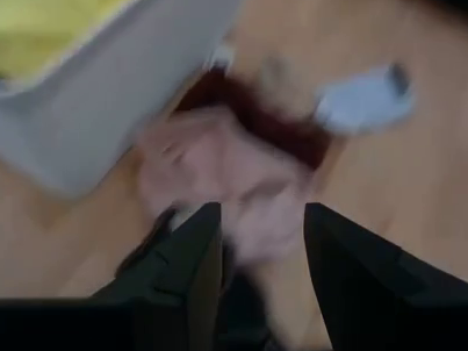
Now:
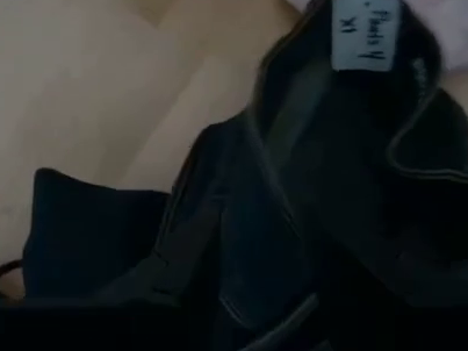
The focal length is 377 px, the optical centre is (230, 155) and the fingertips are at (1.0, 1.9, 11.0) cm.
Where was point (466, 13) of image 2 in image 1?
[259, 221]
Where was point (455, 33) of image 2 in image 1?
[254, 233]
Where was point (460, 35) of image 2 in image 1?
[257, 235]
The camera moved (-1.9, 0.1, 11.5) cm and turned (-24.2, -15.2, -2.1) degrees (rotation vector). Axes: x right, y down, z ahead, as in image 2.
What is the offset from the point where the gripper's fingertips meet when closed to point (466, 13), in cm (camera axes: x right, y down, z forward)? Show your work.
Same point in image 1: (259, 221)
Lens distortion: small
With the camera's turn undone = (259, 221) rotated by (24.2, 15.2, 2.1) degrees = (368, 60)
Disparity in x = 368 - 466 = -98 px
Pixels from centre = 368 - 230 = 138 px
Depth = (focal length * move right - pixels from centre * move ahead) / disparity = (377 * (-1.9) - 138 * 11.5) / (-98) = (-716.3 - 1587) / (-98) = -2303.3 / (-98) = 23.5 cm
Right of the camera ~ 14.9 cm
Down from the camera ~ -9.0 cm
Offset = (right, down, depth) - fingertips = (14.9, -9.0, 23.5) - (1.0, 1.9, 11.0) = (13.9, -10.9, 12.5) cm
Between the fingers? no
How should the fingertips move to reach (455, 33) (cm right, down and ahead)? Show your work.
Same point in image 1: (254, 233)
Lens distortion: small
With the camera's turn undone = (254, 233) rotated by (24.2, 15.2, 2.1) degrees = (360, 73)
Disparity in x = 360 - 455 = -95 px
Pixels from centre = 360 - 230 = 130 px
Depth = (focal length * move right - pixels from centre * move ahead) / disparity = (377 * (-1.9) - 130 * 11.5) / (-95) = (-716.3 - 1495) / (-95) = -2211.3 / (-95) = 23.3 cm
Right of the camera ~ 14.1 cm
Down from the camera ~ -7.7 cm
Offset = (right, down, depth) - fingertips = (14.1, -7.7, 23.3) - (1.0, 1.9, 11.0) = (13.1, -9.6, 12.3) cm
Between the fingers? no
